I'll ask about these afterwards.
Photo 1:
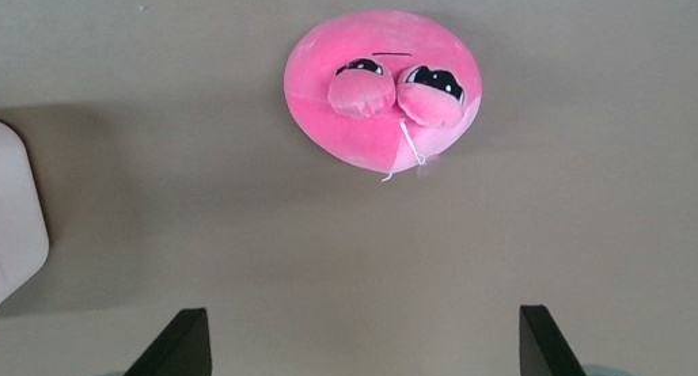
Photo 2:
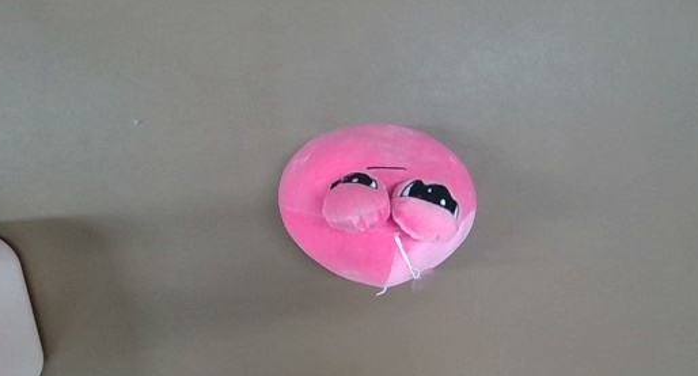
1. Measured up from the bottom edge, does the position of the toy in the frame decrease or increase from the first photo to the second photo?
decrease
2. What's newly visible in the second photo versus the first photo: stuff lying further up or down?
up
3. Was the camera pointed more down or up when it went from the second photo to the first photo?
down
